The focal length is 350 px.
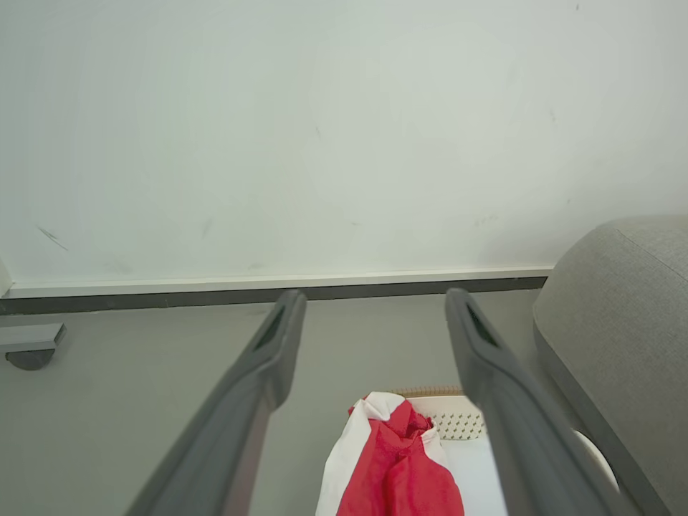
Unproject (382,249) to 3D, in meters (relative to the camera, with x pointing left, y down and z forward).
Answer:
(-0.085, -0.018, 0.769)

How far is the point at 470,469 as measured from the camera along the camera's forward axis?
46.4 centimetres

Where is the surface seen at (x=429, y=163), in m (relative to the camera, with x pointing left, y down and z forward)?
(-0.164, -0.182, 0.670)

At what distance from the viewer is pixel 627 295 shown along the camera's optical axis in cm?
45.6

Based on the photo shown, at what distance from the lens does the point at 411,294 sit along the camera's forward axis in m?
0.852

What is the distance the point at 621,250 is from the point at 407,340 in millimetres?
415

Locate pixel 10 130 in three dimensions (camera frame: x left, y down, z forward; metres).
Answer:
(0.504, -0.194, 0.544)

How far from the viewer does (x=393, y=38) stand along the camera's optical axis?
1.787ft

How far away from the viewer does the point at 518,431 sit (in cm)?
6.1

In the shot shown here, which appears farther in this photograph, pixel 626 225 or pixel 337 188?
pixel 337 188

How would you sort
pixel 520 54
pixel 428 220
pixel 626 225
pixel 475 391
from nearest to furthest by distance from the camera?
pixel 475 391 → pixel 626 225 → pixel 520 54 → pixel 428 220

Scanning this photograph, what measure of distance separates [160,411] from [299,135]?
51.4cm

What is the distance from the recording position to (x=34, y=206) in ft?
2.013

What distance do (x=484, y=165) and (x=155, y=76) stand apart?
1.917ft

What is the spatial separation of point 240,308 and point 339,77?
1.655 ft

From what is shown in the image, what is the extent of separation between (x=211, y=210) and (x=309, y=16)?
0.357 m

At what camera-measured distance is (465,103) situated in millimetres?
614

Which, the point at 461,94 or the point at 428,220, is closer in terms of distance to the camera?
the point at 461,94

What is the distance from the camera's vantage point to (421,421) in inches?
17.78

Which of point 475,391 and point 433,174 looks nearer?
point 475,391

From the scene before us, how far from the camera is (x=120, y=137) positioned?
1.885ft

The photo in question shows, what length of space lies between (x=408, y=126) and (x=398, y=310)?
0.401 m

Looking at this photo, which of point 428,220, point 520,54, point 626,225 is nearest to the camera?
point 626,225
